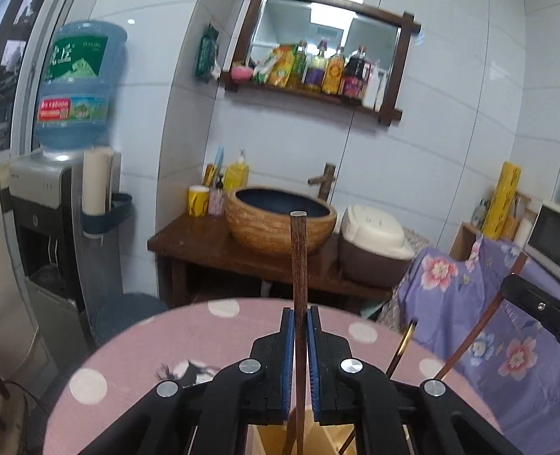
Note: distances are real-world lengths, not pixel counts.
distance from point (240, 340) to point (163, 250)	44 cm
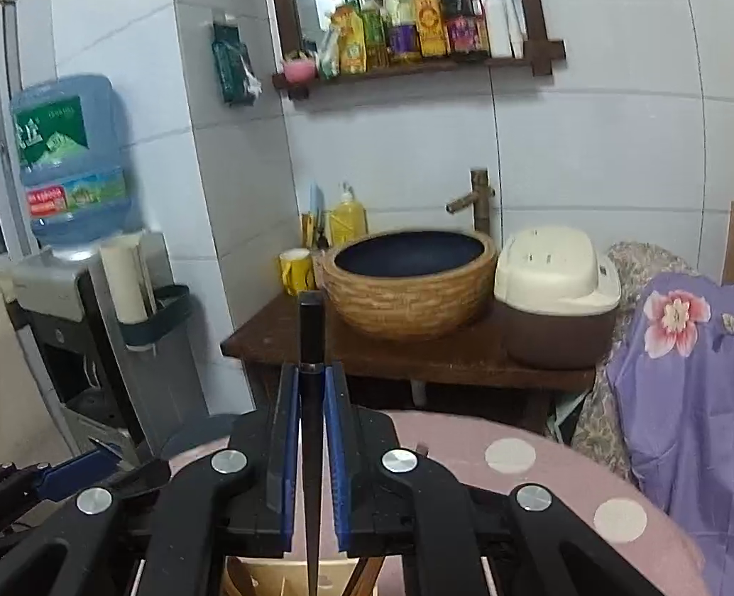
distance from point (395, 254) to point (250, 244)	36 cm
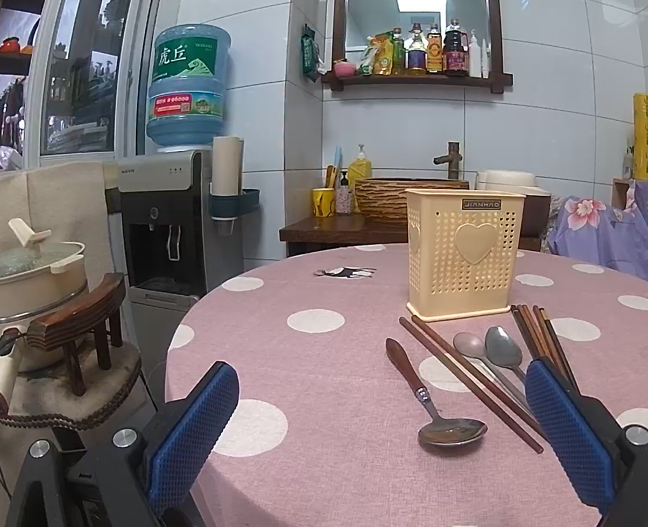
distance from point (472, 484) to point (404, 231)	87 cm
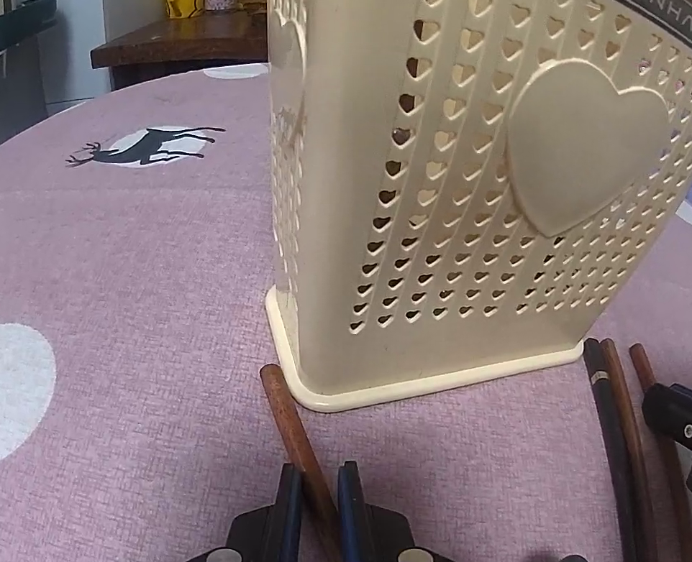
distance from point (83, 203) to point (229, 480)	19 cm
